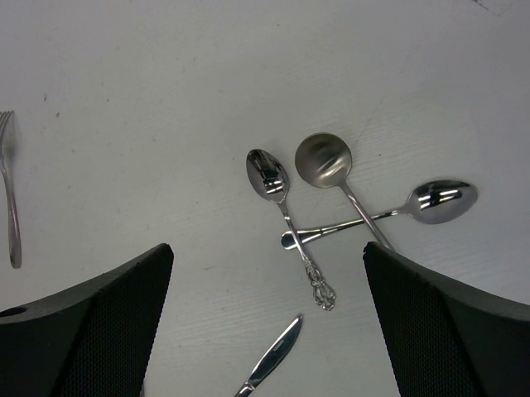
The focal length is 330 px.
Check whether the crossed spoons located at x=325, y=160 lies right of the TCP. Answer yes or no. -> yes
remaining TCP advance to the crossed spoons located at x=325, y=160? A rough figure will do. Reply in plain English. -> 12 centimetres forward.
